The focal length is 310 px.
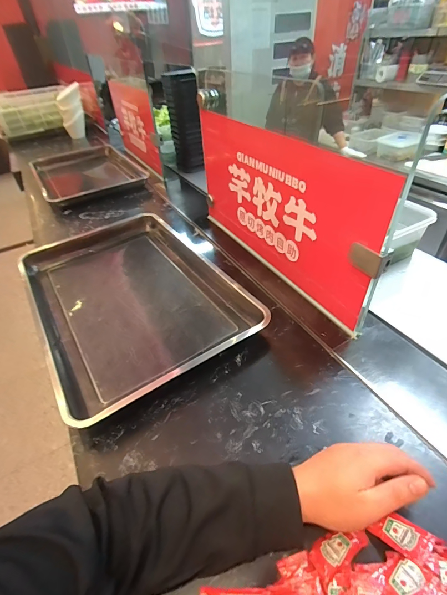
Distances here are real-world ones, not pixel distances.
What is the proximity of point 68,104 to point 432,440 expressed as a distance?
1925 mm

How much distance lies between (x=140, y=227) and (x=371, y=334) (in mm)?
672

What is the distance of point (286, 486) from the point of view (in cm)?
34.9

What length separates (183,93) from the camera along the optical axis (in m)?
1.071

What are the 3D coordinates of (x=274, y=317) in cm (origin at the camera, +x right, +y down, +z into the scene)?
(10.8, 4.3, 65.0)

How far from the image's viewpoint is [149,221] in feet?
2.970

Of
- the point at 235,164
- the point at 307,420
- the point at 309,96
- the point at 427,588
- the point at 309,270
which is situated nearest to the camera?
the point at 427,588

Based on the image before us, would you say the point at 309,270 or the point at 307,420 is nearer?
the point at 307,420

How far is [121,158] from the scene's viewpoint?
1.422m

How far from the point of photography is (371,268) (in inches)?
19.34

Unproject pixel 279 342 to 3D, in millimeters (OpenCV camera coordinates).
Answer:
(109, 87, 604)

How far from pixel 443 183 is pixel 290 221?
5.811 feet

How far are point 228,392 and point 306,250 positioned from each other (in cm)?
32.0

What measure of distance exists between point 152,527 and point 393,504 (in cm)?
24.9

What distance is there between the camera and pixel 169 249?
85.1 centimetres

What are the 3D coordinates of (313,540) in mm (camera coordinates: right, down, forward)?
(105, 284, 361)

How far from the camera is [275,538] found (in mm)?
335

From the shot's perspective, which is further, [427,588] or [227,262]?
[227,262]

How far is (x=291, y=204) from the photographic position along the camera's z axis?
60.7cm

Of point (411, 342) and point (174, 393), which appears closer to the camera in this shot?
point (174, 393)

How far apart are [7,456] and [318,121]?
287.8 cm

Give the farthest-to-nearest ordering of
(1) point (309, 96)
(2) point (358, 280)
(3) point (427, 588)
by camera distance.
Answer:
(1) point (309, 96) → (2) point (358, 280) → (3) point (427, 588)

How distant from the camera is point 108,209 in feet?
3.467
